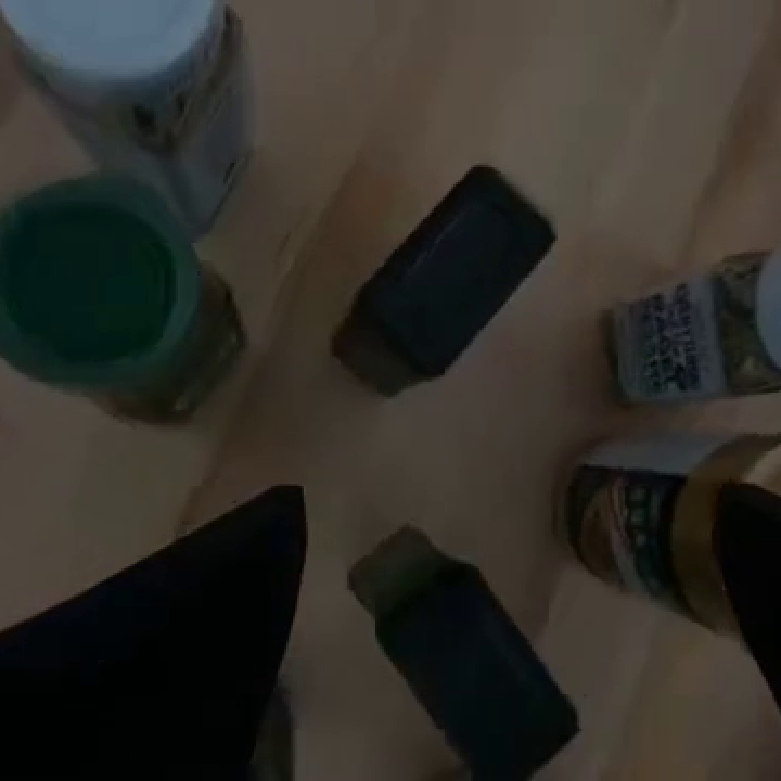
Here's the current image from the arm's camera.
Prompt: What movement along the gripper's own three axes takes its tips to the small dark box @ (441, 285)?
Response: Should be 1.3 cm to the left, 2.0 cm up and 8.8 cm forward.

